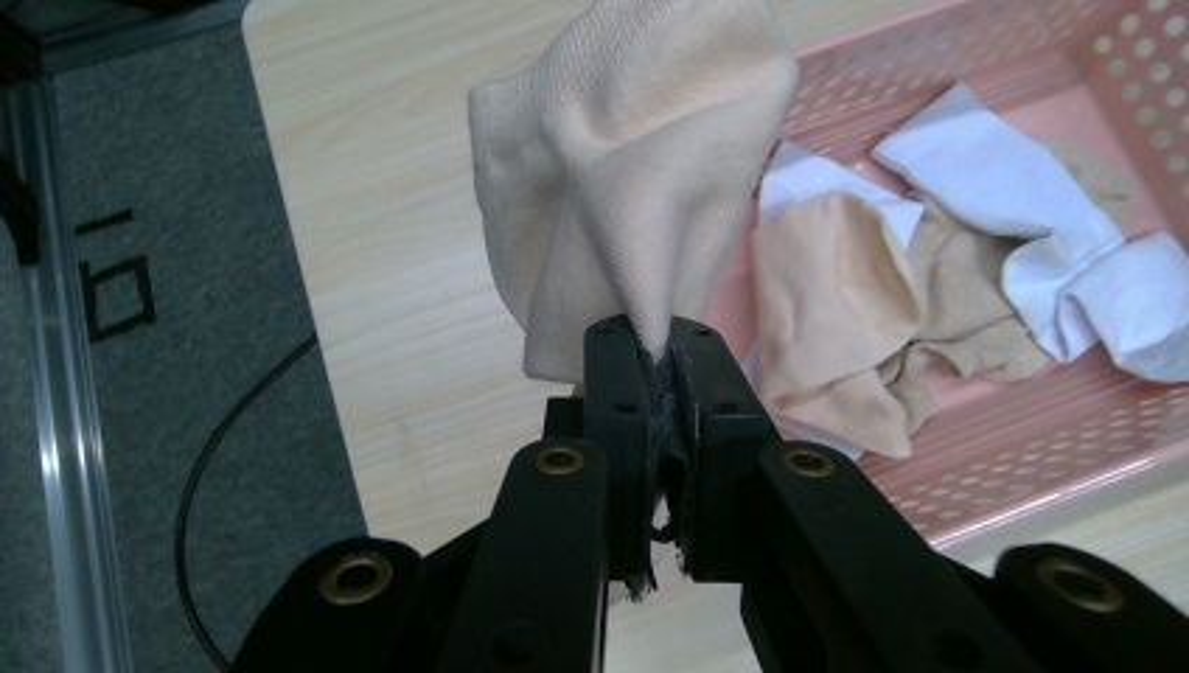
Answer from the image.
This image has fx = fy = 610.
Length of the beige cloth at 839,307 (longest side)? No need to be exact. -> roughly 11cm
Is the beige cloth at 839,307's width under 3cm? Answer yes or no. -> no
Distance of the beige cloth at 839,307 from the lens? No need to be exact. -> roughly 28cm
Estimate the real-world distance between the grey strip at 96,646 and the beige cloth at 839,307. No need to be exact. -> roughly 112cm
